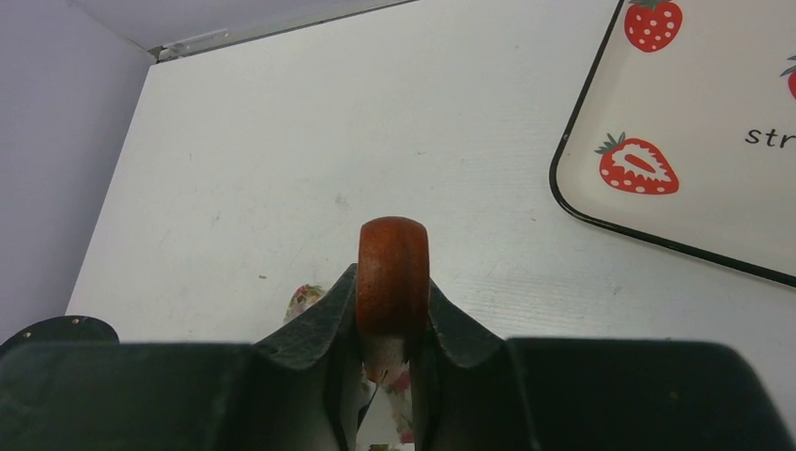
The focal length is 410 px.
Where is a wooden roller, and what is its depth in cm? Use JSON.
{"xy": [393, 281], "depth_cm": 8.8}
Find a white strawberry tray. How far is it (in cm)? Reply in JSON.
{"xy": [672, 171], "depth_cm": 31.7}
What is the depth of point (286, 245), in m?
0.472
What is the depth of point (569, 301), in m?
0.325
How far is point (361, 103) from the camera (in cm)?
48.5
